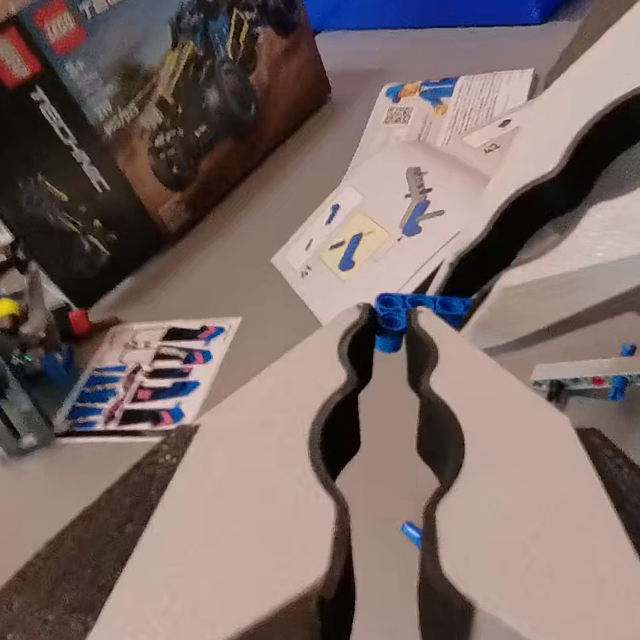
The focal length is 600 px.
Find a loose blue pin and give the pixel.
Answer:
[410,531]

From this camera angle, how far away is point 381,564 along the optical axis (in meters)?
0.198

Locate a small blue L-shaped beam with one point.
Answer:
(403,315)

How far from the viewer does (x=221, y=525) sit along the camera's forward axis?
0.259 feet

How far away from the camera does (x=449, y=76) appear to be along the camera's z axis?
452 millimetres

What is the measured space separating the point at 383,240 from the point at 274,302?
0.223 feet

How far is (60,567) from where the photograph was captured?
7.5 cm

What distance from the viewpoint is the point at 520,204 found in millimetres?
147

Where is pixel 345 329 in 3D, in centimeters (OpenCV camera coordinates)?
(0.6, 0.3, 12.2)

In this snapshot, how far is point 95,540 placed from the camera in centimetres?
7.8

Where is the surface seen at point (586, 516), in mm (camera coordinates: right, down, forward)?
(36, 27, 75)

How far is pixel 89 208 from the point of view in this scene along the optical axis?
1.194 feet

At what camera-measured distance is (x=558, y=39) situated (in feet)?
1.426
